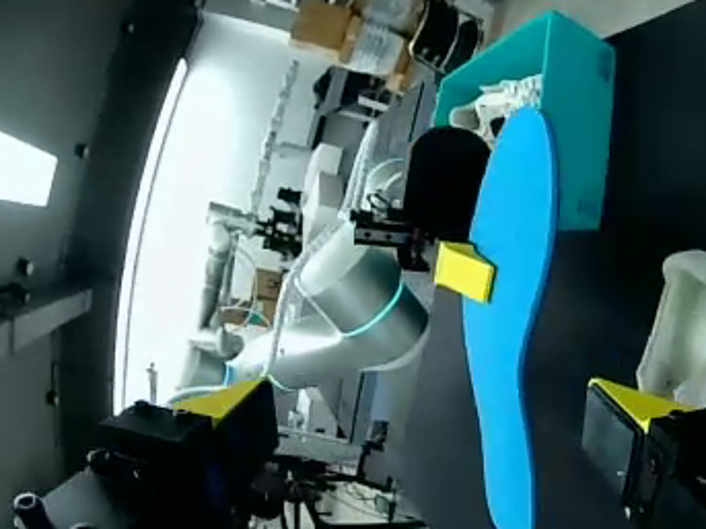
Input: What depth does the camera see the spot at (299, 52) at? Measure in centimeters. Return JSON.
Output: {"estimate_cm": 450.6}
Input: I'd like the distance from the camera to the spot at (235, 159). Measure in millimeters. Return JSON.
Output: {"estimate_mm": 4601}
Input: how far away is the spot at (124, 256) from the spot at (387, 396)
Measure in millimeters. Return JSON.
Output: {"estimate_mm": 4120}
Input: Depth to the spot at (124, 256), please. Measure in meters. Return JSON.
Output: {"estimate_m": 4.424}
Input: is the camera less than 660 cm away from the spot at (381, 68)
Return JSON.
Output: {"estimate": true}
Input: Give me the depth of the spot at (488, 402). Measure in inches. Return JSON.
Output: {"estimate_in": 9.3}
